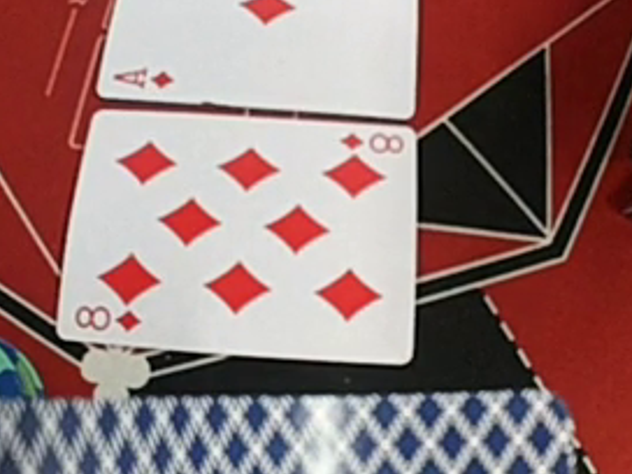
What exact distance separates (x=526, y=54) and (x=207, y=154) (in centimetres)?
9.2

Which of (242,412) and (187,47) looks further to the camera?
(187,47)

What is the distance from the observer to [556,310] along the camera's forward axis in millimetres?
184

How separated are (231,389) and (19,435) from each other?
11.6cm

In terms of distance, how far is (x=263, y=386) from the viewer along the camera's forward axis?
17.7 cm

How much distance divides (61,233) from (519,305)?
114 mm

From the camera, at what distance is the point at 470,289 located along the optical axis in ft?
0.609

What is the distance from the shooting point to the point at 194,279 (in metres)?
0.184

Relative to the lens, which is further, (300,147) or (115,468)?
(300,147)

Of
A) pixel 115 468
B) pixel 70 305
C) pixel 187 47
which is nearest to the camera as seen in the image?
pixel 115 468

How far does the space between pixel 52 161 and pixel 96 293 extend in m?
0.039

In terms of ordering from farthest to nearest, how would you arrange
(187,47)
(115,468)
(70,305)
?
1. (187,47)
2. (70,305)
3. (115,468)

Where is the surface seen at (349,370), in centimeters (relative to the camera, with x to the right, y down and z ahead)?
(0.8, 3.1, 17.9)

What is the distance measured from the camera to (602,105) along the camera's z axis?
0.668ft

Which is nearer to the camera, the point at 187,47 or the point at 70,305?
the point at 70,305

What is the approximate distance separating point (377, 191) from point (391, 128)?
1.9 cm

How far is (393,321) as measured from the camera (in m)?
0.182

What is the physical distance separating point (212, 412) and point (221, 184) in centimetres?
13.2

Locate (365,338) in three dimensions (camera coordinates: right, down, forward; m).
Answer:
(0.012, 0.023, 0.180)

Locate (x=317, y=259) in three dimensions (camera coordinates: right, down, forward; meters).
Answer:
(0.000, 0.005, 0.186)

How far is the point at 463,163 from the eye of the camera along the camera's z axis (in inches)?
7.74

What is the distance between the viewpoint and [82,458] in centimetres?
6.2

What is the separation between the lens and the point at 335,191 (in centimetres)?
19.2
